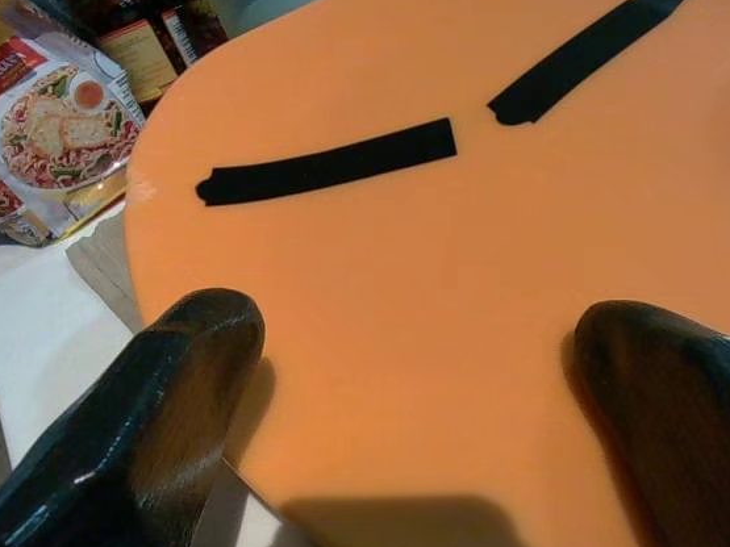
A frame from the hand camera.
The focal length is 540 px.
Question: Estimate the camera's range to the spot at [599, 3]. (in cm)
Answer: It's roughly 15.5 cm from the lens.

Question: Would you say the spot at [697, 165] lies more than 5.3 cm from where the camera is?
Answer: Yes

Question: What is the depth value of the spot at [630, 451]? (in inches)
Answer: Estimated at 3.3 in.

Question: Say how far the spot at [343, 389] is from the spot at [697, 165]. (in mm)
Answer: Roughly 93 mm.

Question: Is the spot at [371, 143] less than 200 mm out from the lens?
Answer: Yes

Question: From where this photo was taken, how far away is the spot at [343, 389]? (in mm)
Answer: Looks like 108 mm.

